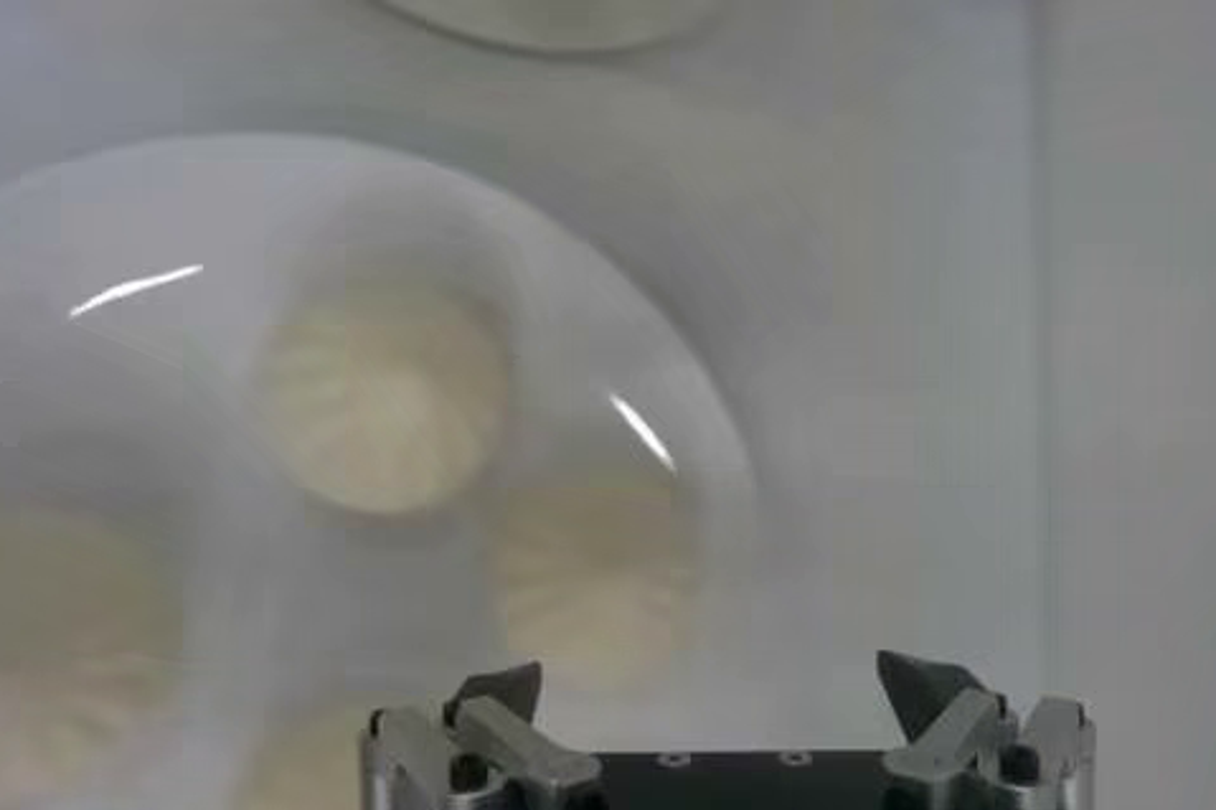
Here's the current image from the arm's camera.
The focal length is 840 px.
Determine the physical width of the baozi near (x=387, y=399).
79 mm
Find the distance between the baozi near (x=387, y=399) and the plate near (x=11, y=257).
107 mm
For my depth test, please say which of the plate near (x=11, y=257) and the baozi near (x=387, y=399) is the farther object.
the baozi
